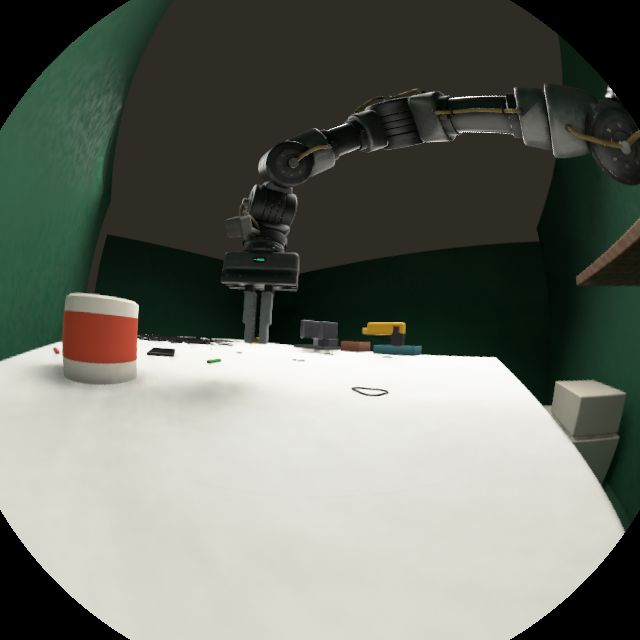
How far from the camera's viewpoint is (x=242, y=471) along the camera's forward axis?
0.323ft

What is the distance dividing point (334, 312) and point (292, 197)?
388.6 cm

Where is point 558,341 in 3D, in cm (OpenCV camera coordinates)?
(275.6, 24.8, 152.3)

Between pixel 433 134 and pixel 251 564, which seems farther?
pixel 433 134

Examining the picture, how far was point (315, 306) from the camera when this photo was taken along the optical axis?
451.5 centimetres

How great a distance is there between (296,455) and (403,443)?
0.078 metres

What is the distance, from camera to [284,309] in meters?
5.136

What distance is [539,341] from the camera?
192.0 centimetres

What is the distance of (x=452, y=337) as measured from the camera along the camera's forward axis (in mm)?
2780

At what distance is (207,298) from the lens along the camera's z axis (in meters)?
4.310

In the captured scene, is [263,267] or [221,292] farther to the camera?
[221,292]

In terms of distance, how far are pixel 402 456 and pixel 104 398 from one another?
0.270 meters

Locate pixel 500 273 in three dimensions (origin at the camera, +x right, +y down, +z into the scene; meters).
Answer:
(2.492, -0.642, 2.348)

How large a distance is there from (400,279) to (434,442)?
3.538m

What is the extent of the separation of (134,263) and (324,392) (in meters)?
4.569

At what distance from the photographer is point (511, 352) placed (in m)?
2.189

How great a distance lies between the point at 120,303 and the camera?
7.99 inches

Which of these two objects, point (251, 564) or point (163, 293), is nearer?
point (251, 564)

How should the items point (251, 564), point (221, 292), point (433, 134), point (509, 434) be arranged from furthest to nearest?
point (221, 292), point (433, 134), point (509, 434), point (251, 564)

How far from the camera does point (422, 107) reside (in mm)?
209

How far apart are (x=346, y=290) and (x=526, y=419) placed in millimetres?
3978

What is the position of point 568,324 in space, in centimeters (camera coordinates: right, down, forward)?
(253.0, 4.6, 126.2)

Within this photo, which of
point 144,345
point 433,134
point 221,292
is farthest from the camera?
point 221,292
